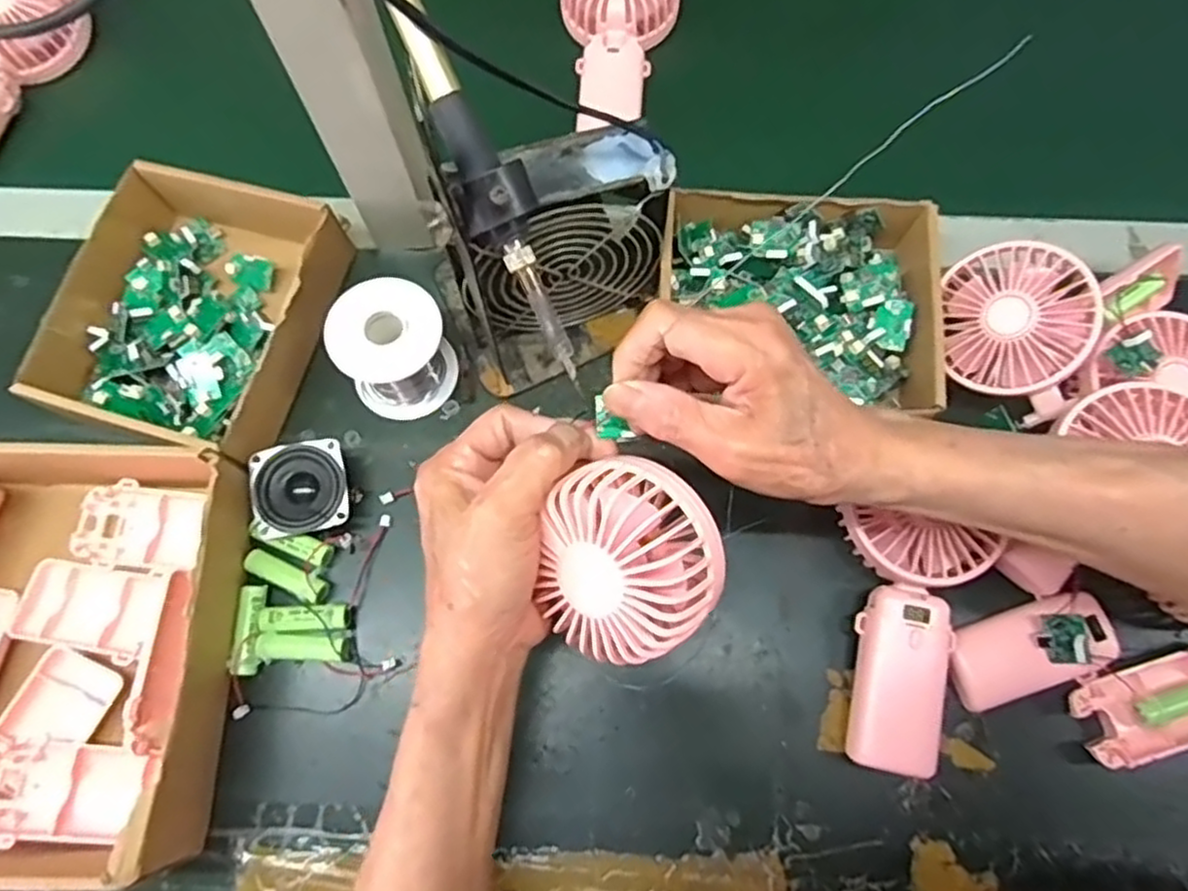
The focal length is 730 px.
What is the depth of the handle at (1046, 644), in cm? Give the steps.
Edge pixels: (951, 676), (1110, 621)
Real span ≈ 9.3 cm
Apparent span = √((1110 − 951)² + (676 − 621)²) = 168 px
Distance = focal length × real span / apparent span = 730 × 9.3 / 168 = 40.4 cm
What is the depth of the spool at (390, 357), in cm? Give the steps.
Edge pixels: (390, 276), (390, 420)
Real span ≈ 8.7 cm
Apparent span = 420 − 276 = 144 px
Distance = focal length × real span / apparent span = 730 × 8.7 / 144 = 44.1 cm
